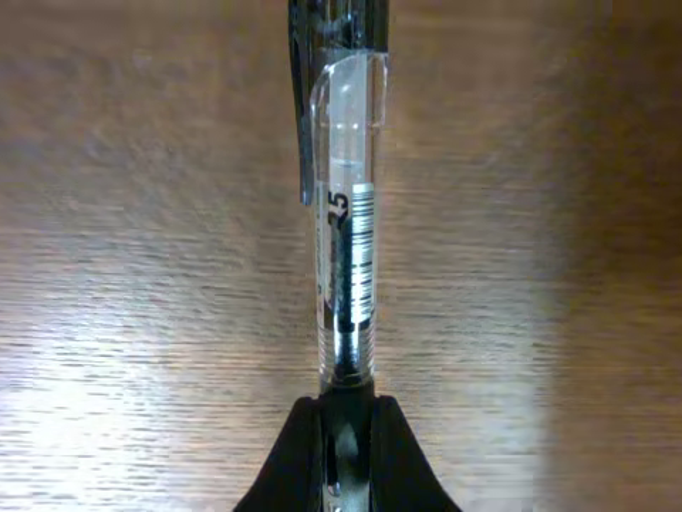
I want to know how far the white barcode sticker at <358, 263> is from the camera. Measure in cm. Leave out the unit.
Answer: 8.0
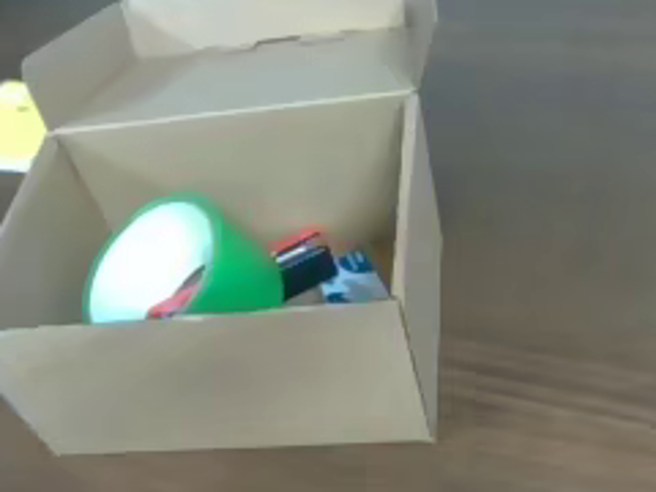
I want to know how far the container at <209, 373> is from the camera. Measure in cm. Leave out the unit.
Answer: 37.6
